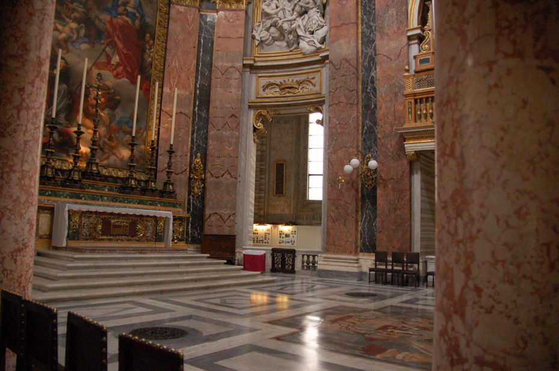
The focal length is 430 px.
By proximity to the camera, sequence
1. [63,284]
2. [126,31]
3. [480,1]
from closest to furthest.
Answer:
[480,1], [63,284], [126,31]

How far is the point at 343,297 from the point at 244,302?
2.07 m

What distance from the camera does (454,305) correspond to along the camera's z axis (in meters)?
1.57

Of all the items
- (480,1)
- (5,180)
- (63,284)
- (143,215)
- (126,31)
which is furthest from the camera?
(126,31)

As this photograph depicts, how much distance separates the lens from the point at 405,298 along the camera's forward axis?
8367 millimetres

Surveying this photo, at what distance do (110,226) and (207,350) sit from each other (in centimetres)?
634

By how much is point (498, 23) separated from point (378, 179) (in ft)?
33.4

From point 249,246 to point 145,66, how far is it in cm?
651

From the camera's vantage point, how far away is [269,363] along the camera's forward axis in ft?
12.5

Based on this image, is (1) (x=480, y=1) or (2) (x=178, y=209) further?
(2) (x=178, y=209)

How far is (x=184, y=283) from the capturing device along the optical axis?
8656 mm

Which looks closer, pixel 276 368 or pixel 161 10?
pixel 276 368

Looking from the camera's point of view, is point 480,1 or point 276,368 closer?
point 480,1

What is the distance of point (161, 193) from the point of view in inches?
444

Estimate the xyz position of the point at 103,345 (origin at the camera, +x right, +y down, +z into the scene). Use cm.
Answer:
(-82, 75, 201)

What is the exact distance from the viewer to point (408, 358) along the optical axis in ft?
13.5

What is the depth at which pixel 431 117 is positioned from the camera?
10523mm

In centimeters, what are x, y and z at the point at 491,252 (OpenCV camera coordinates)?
(73, 23, 148)

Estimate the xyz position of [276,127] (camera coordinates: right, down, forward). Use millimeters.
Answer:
(-167, -2927, 21656)

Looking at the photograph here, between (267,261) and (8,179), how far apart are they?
1052 cm

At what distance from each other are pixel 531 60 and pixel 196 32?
1407 centimetres

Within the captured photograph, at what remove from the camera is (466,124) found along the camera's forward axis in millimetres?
1586

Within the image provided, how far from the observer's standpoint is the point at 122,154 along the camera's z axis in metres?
12.4
